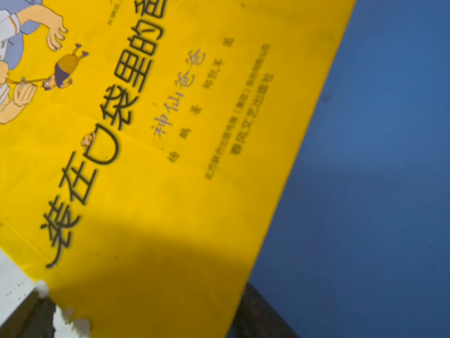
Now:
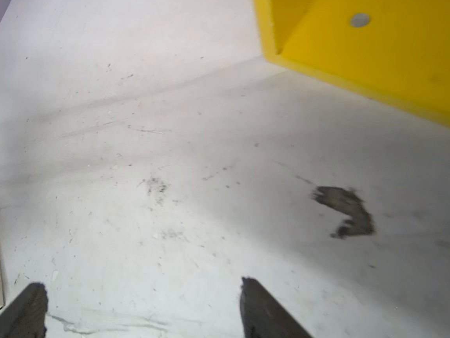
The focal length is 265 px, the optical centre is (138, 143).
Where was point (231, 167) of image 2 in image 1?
[22, 284]
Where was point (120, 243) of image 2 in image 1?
out of view
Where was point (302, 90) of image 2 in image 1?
hidden
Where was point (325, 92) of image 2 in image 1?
hidden
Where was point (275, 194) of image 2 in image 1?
hidden
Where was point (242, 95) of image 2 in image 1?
hidden
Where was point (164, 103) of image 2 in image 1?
out of view
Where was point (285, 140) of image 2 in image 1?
hidden
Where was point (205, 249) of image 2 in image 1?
out of view
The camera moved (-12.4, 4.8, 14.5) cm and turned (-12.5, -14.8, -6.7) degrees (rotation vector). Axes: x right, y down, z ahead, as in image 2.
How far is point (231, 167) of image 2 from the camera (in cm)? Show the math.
In image 1: (22, 284)
Lens distortion: small, but non-square pixels can throw off triangulation
Depth: about 19.0 cm
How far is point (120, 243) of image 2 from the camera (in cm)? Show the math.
In image 1: out of view, so can't triangulate
Depth: about 21.6 cm
